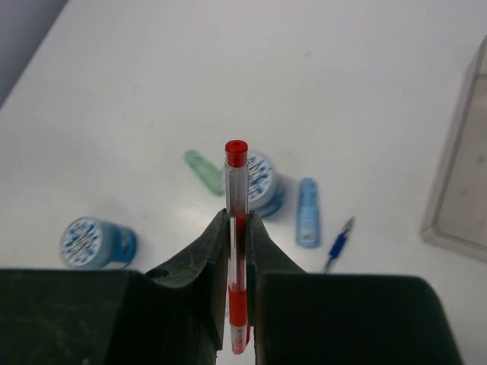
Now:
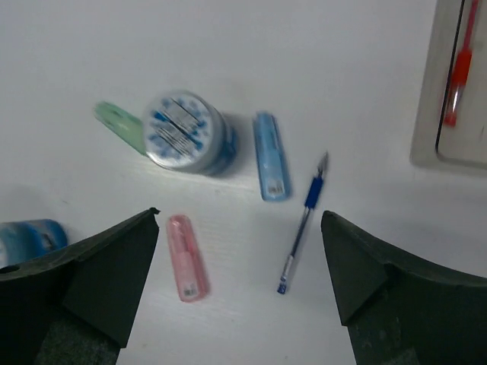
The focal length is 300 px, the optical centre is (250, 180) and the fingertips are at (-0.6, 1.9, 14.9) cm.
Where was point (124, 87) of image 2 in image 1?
[209, 143]
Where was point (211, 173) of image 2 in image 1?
[262, 215]
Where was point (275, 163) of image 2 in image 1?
[311, 217]
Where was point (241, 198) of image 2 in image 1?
[280, 238]
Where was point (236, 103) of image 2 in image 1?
[288, 168]
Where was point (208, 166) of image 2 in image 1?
[262, 208]
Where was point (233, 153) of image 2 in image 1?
[281, 203]
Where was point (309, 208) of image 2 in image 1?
[332, 257]
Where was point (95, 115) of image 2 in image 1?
[183, 159]
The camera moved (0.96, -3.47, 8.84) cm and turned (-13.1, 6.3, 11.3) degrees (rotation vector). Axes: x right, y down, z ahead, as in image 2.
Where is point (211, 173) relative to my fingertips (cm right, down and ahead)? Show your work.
Same point in image 1: (262, 215)
Lens distortion: small
Corrected for the turn = (262, 215) rotated by (13.1, -6.3, -11.3) degrees = (229, 147)
Parallax in y = 147 - 173 = -26 px
Pixels from centre = 147 - 180 = -33 px
Depth = (focal length * move down - pixels from centre * move ahead) / parallax = (300 * (-3.47) - (-33) * 8.84) / (-26) = (-1041 - (-291.72)) / (-26) = -749.28 / (-26) = 28.8 cm
Right of the camera = (x - centre x) * depth / focal length = (211 - 250) * 28.8 / 300 = -3.7 cm
Down from the camera = (y - centre y) * depth / focal length = (173 - 180) * 28.8 / 300 = -0.7 cm
From the fingertips = (right, down, depth) - fingertips = (-3.7, -0.7, 28.8) - (-0.6, 1.9, 14.9) = (-3.1, -2.6, 13.9) cm
Between the fingers? no
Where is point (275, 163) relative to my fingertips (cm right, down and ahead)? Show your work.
Same point in image 1: (311, 217)
Lens distortion: small
Corrected for the turn = (311, 217) rotated by (13.1, -6.3, -11.3) degrees = (277, 139)
Parallax in y = 139 - 163 = -24 px
Pixels from centre = 139 - 180 = -41 px
Depth = (focal length * move down - pixels from centre * move ahead) / parallax = (300 * (-3.47) - (-41) * 8.84) / (-24) = (-1041 - (-362.44)) / (-24) = -678.56 / (-24) = 28.3 cm
Right of the camera = (x - centre x) * depth / focal length = (275 - 250) * 28.3 / 300 = 2.4 cm
Down from the camera = (y - centre y) * depth / focal length = (163 - 180) * 28.3 / 300 = -1.6 cm
From the fingertips = (right, down, depth) - fingertips = (2.4, -1.6, 28.3) - (-0.6, 1.9, 14.9) = (3.0, -3.5, 13.4) cm
Between the fingers? no
